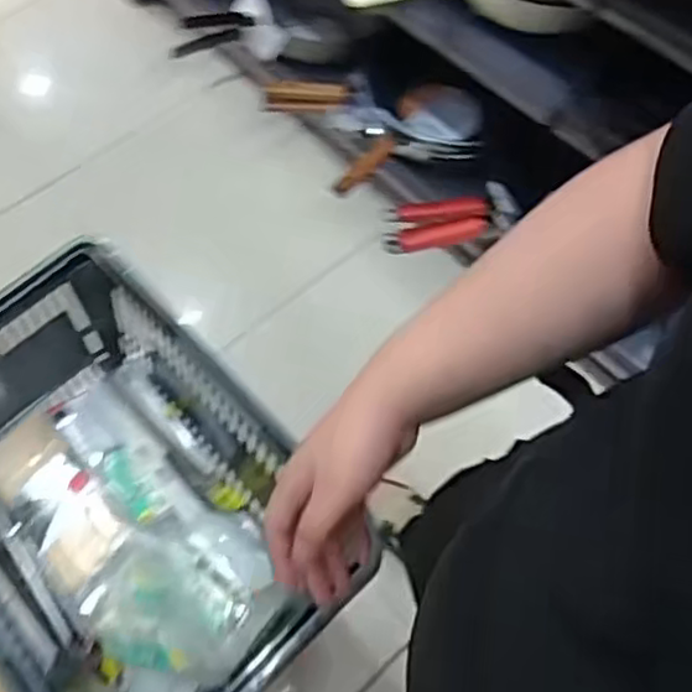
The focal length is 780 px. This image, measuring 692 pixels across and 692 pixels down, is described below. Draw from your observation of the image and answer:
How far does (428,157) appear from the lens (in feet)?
4.984

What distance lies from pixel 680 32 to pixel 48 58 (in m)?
1.565

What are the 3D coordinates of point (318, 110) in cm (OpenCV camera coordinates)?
(-5.5, -49.2, 157.6)

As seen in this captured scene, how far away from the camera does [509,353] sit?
0.522 m

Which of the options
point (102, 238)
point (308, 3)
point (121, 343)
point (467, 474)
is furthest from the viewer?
point (102, 238)

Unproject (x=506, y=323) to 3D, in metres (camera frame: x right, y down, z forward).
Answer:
(0.100, -0.018, 0.516)

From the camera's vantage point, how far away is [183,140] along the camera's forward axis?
194.4 cm

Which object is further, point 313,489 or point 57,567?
point 57,567

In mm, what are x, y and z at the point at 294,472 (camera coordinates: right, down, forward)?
(-37, 81, 552)

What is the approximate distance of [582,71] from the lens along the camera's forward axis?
47.67 inches

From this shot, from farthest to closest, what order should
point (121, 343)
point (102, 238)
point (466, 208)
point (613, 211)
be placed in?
point (102, 238) → point (466, 208) → point (121, 343) → point (613, 211)

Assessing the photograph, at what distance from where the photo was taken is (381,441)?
1.765 ft

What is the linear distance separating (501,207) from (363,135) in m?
0.352

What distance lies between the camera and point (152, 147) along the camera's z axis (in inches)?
75.86

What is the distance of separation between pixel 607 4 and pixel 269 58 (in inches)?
34.89

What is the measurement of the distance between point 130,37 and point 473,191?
0.964 m

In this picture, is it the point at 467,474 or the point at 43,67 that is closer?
the point at 467,474

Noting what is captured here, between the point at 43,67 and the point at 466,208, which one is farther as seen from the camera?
the point at 43,67

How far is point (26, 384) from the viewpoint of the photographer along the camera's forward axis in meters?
0.950

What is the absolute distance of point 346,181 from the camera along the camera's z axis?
1404mm

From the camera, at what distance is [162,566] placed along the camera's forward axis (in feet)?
2.756

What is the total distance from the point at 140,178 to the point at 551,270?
1637 mm

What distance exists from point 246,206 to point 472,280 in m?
1.554
